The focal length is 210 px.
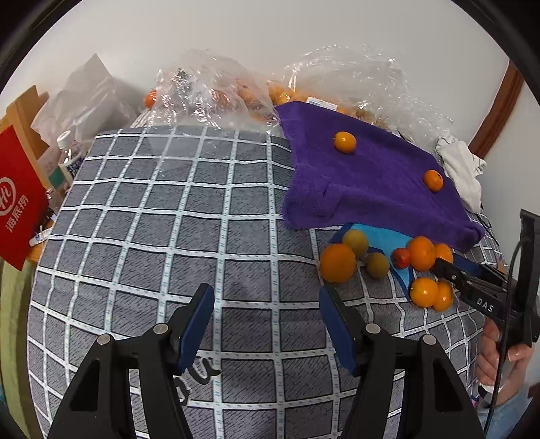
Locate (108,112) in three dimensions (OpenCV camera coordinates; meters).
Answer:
(-0.320, -0.247, 0.274)

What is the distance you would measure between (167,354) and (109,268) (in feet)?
0.39

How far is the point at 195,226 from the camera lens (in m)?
0.17

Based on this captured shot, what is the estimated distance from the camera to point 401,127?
0.33 meters

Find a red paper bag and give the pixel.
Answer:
(20, 199)

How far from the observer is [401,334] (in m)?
0.15

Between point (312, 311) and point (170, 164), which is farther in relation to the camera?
point (170, 164)

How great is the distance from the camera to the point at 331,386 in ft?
0.39

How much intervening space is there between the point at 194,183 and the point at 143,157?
85mm

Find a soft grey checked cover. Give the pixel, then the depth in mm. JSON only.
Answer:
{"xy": [168, 209], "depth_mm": 179}

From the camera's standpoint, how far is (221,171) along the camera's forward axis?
0.22 metres

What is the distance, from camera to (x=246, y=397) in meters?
0.11

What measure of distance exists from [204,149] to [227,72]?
159 millimetres

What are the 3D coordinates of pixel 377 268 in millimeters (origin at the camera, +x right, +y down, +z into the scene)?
(102, 31, 169)

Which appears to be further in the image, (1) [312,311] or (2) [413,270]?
(2) [413,270]

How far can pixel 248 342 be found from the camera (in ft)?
0.43

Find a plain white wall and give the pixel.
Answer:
(236, 30)

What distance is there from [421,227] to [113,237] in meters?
0.34

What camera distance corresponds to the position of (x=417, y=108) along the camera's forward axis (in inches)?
13.02

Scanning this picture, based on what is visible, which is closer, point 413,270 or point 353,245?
point 353,245
